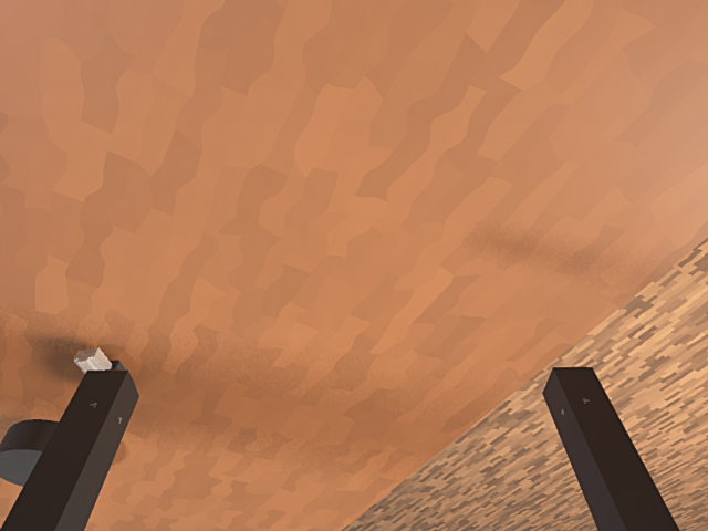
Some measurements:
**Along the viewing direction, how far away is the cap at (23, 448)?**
approx. 0.278 meters

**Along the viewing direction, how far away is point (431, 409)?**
approx. 0.308 meters

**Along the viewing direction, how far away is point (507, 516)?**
approx. 2.135 meters

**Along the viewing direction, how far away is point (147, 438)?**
approx. 0.313 meters

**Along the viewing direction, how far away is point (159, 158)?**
approx. 0.187 meters

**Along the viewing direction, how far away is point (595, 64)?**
approx. 0.172 meters

